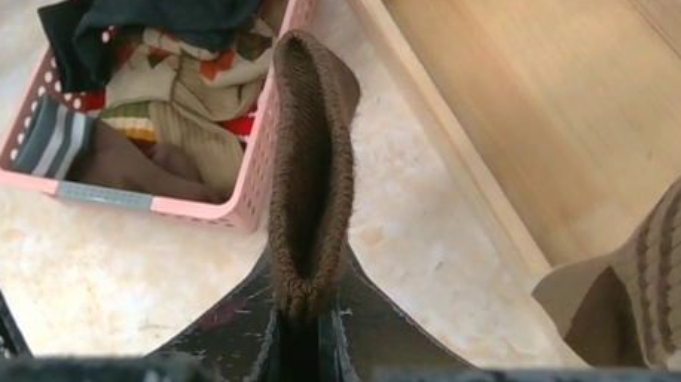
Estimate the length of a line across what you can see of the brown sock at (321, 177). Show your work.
Actual span ≈ 1.3 cm
Edge pixels: (274, 176), (352, 178)
Apparent span = √((352 - 274)² + (178 - 176)²) = 78 px
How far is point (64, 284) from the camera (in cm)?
54.3
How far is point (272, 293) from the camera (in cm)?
10.0
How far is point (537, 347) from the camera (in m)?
0.469
